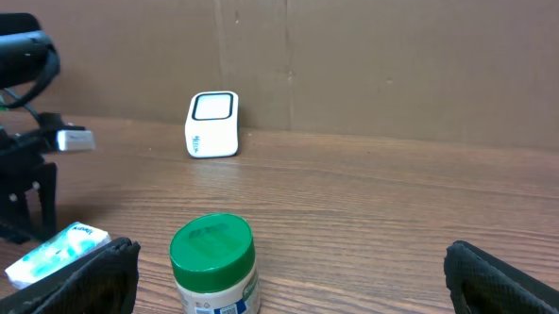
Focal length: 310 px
required lateral move for the green-lidded jar seen at (212, 253): left
